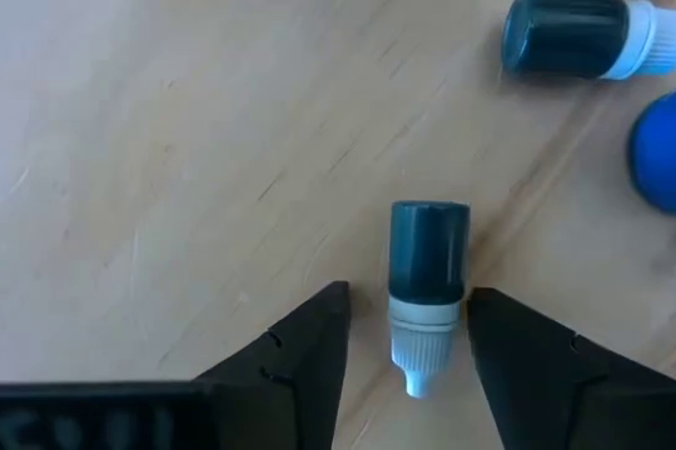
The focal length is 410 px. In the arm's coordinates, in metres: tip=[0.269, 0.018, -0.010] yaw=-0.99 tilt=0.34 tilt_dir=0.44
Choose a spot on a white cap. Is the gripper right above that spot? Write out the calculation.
White cap: at (422, 344)
Spot straight below the gripper: (410, 299)
Offset right in the picture: about 0.001 m
Offset up in the picture: about -0.006 m
Picture right, in the arm's axes = (cos(yaw), sin(yaw)) = (cos(-0.99), sin(-0.99)) = (0.549, -0.836)
Picture up, in the arm's axes = (-sin(yaw), cos(yaw)) = (0.836, 0.549)
Move = offset right * picture right + offset up * picture up = 0.001 * (0.549, -0.836) + (-0.006) * (0.836, 0.549) = (-0.004, -0.004) m
Target = tip + move = (0.269, 0.018) + (-0.004, -0.004) = (0.265, 0.014) m
Distance to move = sqrt((-0.004)^2 + (-0.004)^2) = 0.006 m
Lined up (within 0.02 m)? 0.006 < 0.02, so yes
